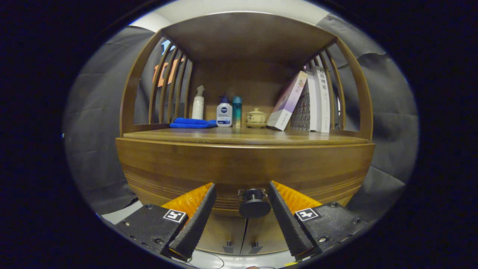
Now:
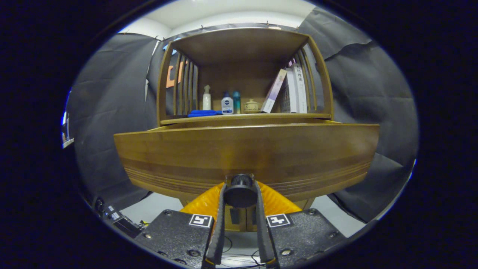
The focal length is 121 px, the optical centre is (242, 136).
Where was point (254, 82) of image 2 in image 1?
[260, 86]
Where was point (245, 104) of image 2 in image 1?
[248, 115]
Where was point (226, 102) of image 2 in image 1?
[223, 110]
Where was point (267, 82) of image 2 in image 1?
[277, 87]
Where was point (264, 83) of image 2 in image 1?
[273, 88]
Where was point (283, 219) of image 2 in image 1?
on the gripper
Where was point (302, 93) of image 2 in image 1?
[326, 106]
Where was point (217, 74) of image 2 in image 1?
[215, 73]
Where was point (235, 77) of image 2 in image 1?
[238, 78]
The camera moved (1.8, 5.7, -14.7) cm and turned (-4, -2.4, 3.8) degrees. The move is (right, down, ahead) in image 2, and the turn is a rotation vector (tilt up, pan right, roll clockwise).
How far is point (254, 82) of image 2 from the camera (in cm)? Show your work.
Same point in image 1: (260, 86)
Lens distortion: too large to triangulate
Estimated depth: about 60.0 cm
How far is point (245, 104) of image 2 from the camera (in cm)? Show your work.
Same point in image 1: (248, 115)
Lens distortion: too large to triangulate
Estimated depth: about 55.8 cm
